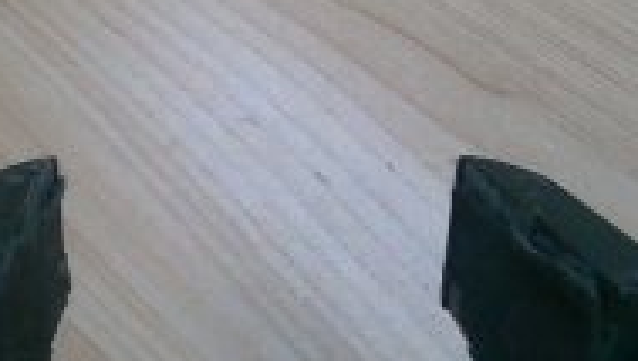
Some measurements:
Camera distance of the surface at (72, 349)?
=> The camera is 173 millimetres from the surface at (72, 349).
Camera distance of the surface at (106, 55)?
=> The camera is 206 millimetres from the surface at (106, 55).
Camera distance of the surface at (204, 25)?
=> The camera is 209 millimetres from the surface at (204, 25).
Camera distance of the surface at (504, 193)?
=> The camera is 93 millimetres from the surface at (504, 193).
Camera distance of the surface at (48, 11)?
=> The camera is 214 millimetres from the surface at (48, 11).
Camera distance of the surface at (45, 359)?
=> The camera is 86 millimetres from the surface at (45, 359).
